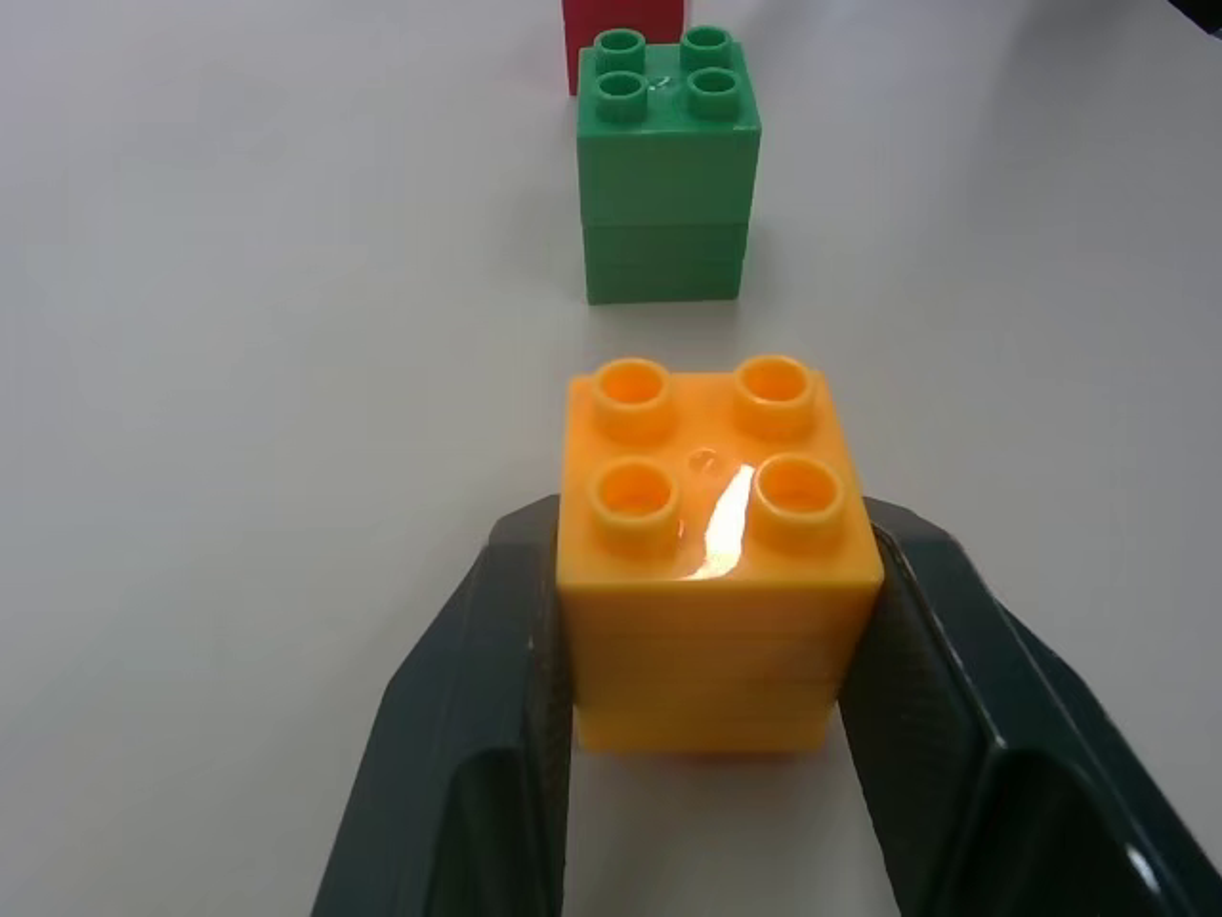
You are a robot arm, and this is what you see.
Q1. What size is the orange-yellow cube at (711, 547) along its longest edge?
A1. Estimated 4.4 centimetres.

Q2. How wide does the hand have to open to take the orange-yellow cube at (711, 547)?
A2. I'd put it at 3.1 centimetres.

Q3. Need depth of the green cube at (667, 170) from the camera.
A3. Depth: 13.5 centimetres.

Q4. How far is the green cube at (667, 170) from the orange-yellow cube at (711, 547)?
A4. About 8.7 centimetres, straight-line.

